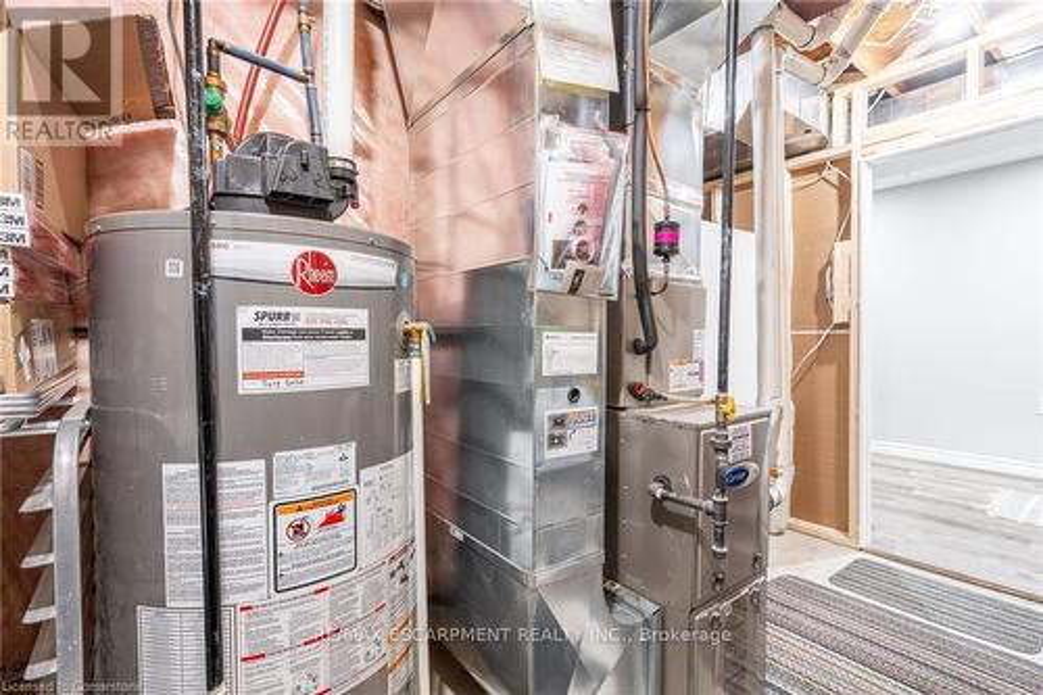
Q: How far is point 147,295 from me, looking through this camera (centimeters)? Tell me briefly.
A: The range from the camera to point 147,295 is 93.4 cm.
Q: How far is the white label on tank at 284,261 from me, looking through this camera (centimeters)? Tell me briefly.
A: The range from the camera to the white label on tank at 284,261 is 96.5 cm.
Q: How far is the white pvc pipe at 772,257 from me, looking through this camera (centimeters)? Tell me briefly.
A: The range from the camera to the white pvc pipe at 772,257 is 197.1 cm.
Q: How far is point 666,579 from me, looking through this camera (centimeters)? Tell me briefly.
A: The range from the camera to point 666,579 is 135.3 cm.
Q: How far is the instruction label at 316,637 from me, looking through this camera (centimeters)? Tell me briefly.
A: The range from the camera to the instruction label at 316,637 is 101.2 cm.
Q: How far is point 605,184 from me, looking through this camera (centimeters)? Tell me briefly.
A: The range from the camera to point 605,184 is 127.3 cm.
